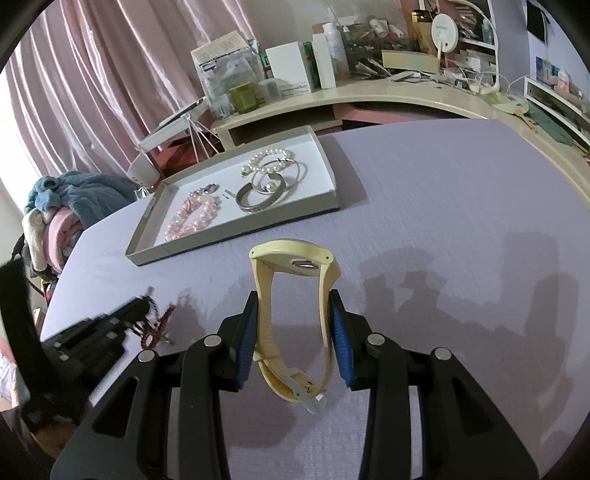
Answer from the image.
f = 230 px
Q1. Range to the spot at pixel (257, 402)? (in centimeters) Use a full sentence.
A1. The spot at pixel (257, 402) sits 13.6 centimeters from the camera.

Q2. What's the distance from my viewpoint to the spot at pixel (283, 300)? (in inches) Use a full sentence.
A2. The range from the camera to the spot at pixel (283, 300) is 7.4 inches.

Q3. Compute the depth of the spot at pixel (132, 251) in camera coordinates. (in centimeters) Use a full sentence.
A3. Relative to the camera, the spot at pixel (132, 251) sits at a depth of 27.3 centimeters.

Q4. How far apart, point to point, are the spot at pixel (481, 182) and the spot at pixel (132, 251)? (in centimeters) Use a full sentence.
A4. Between the spot at pixel (481, 182) and the spot at pixel (132, 251), the distance is 48.3 centimeters.

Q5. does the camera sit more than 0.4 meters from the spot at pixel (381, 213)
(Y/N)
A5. N

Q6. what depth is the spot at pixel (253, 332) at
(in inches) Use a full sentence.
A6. In this image, the depth of the spot at pixel (253, 332) is roughly 3.7 inches.

